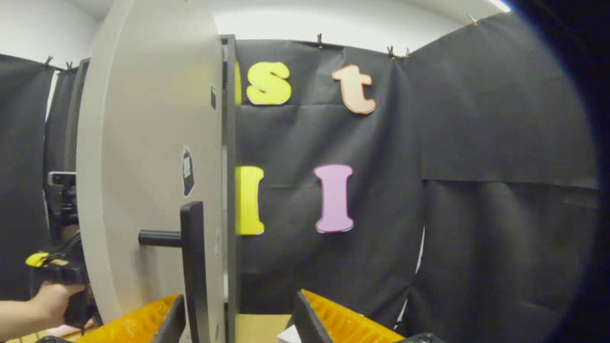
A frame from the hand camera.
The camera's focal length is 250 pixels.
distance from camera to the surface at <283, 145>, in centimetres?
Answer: 95.9 cm
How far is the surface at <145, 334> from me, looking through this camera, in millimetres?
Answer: 73 mm
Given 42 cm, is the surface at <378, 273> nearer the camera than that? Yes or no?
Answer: No
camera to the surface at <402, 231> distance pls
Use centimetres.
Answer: 97.8 cm
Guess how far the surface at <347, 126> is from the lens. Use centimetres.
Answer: 99.5 cm
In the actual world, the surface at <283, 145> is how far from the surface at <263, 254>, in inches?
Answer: 19.5 in
